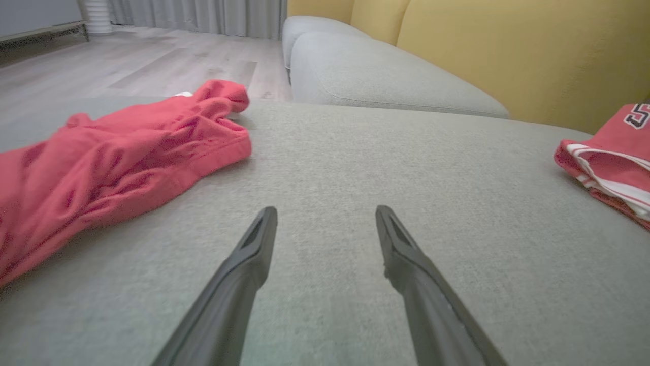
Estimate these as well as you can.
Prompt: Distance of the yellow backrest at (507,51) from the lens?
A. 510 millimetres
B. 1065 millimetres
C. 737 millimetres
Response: C

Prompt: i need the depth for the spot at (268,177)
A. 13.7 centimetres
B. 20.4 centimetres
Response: B

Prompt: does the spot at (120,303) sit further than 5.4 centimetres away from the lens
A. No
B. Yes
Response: B

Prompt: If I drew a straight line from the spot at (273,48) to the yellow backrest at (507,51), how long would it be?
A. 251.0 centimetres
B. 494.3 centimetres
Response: A

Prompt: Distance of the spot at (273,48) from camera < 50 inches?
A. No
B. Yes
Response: A

